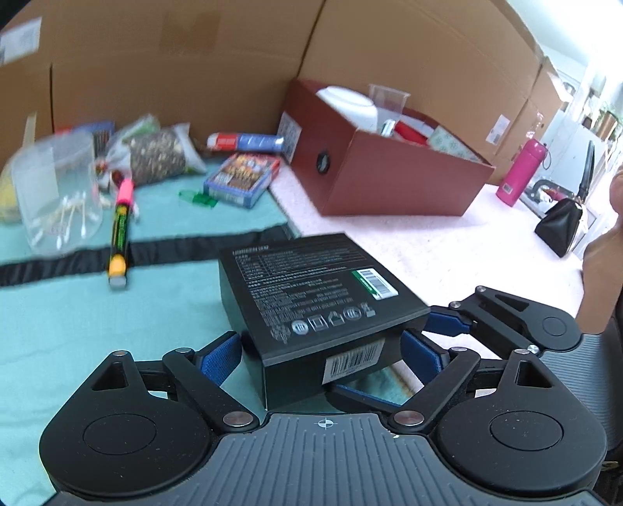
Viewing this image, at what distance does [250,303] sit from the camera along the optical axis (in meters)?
0.136

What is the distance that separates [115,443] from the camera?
1.67 inches

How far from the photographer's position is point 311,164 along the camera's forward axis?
1.064ft

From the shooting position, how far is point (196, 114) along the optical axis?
320 mm

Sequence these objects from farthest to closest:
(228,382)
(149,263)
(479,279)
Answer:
(479,279) → (149,263) → (228,382)

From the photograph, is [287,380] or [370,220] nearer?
[287,380]

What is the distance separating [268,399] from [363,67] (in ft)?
1.485

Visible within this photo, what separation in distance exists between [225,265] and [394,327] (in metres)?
0.096

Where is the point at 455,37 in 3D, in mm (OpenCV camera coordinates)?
(244, -420, 372)

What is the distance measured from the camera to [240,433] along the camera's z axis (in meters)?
0.057

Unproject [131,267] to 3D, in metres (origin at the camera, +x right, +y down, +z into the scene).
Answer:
(-0.157, 0.003, 0.200)

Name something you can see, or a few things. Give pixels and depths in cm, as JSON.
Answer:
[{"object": "red-brown container", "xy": [390, 182], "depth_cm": 31.7}, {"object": "black flat box", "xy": [311, 289], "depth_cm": 14.9}, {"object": "marker", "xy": [121, 229], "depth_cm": 20.5}, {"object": "teal cloth", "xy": [78, 330], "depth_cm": 14.7}, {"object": "tube", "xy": [245, 140], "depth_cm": 32.9}, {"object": "black handbag", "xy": [564, 225], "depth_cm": 52.4}]

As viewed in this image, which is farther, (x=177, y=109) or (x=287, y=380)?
(x=177, y=109)

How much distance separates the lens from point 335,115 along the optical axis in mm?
269

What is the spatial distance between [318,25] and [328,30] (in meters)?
0.017

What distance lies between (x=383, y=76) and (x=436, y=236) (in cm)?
27.6

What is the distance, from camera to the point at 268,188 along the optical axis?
1.100 feet

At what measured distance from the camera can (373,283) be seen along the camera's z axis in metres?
0.160
